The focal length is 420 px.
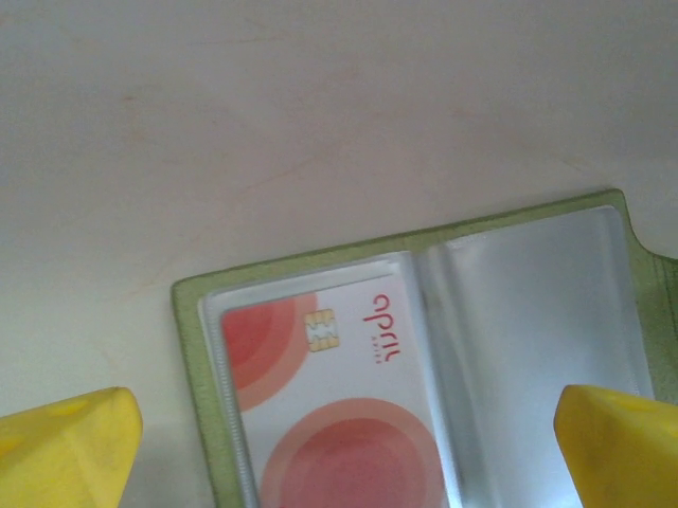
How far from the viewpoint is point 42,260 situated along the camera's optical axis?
0.12 m

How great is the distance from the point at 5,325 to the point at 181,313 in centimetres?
5.0

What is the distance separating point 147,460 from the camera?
126 mm

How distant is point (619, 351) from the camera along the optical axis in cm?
14.8

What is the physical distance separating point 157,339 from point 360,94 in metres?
0.10

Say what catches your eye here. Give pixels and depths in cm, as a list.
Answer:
- credit card (329, 424): 13.4 cm
- card holder (535, 319): 14.5 cm

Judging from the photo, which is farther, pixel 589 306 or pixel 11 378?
pixel 589 306

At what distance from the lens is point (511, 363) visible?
5.65 inches

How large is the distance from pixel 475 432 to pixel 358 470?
1.64 inches

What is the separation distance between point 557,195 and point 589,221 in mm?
15

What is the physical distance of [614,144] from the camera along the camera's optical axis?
0.499 feet

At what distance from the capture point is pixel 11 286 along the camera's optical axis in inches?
4.81

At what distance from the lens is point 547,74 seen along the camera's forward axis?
14.9 centimetres

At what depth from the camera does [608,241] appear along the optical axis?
0.15 m

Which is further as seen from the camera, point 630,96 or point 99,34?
point 630,96

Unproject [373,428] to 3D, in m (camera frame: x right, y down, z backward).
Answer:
(0.011, 0.057, -0.135)

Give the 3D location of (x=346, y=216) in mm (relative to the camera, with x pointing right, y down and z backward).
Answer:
(2, -12, -137)

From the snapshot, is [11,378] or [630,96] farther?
[630,96]
